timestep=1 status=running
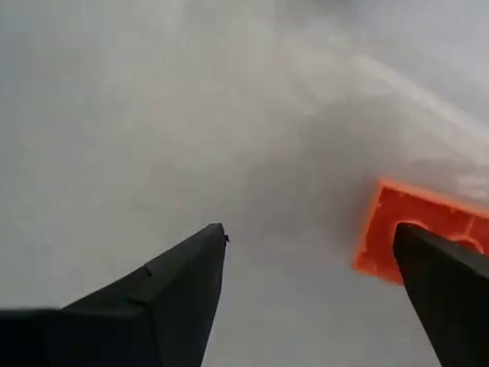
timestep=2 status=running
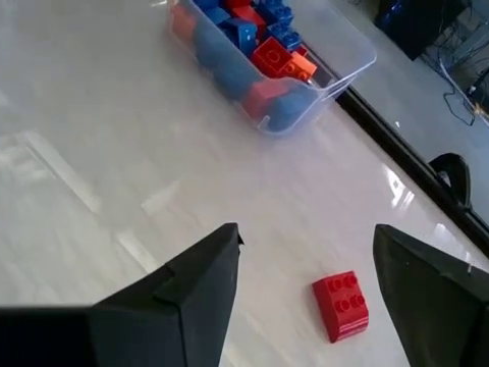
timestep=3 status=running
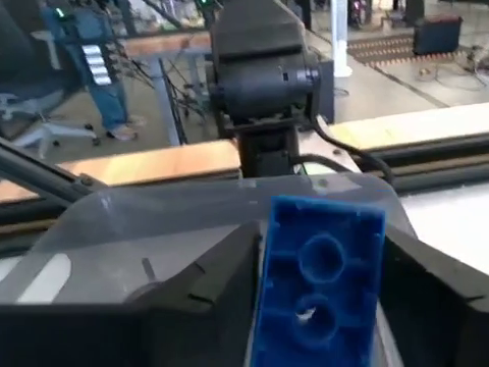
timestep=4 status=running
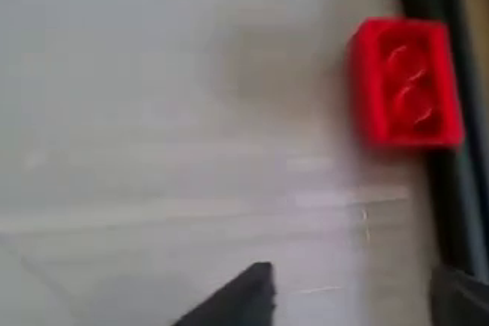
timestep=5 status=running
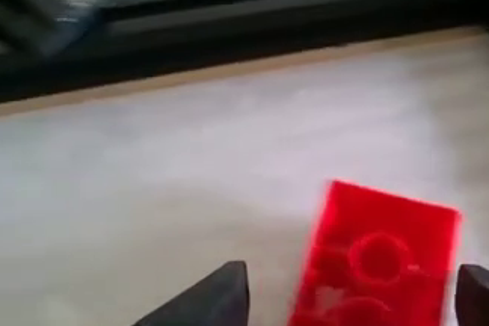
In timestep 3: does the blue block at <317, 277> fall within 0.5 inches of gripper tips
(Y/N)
N.
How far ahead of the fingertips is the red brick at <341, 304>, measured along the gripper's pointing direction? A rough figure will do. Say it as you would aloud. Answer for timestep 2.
Four inches.
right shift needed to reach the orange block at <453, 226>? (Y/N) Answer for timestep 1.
Y.
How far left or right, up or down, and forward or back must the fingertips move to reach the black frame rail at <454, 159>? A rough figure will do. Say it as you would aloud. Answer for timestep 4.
Two inches to the right, zero inches up and four inches forward.
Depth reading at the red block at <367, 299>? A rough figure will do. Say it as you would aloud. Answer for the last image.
Five inches.
